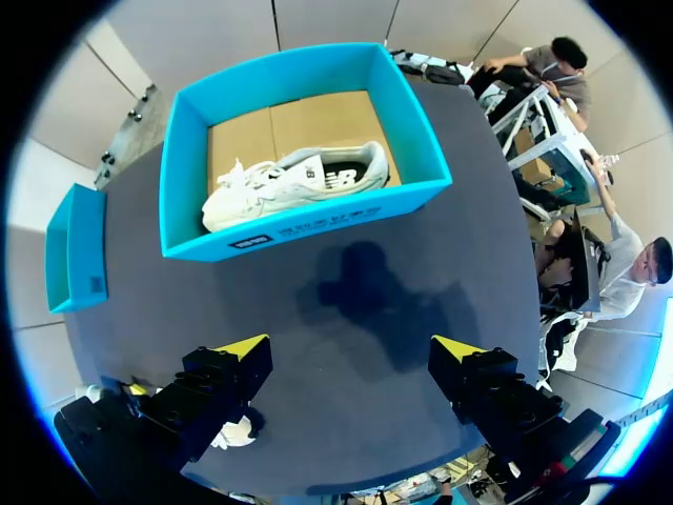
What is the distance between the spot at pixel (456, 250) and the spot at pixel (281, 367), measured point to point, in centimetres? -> 38.4 cm
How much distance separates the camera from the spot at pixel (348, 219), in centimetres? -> 31.0 cm
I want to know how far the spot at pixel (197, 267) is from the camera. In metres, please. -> 0.336 m
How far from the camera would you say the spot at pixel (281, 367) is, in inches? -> 13.5 in
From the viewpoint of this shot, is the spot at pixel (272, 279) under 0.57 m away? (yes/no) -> Yes
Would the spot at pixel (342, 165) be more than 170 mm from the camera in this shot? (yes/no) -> Yes
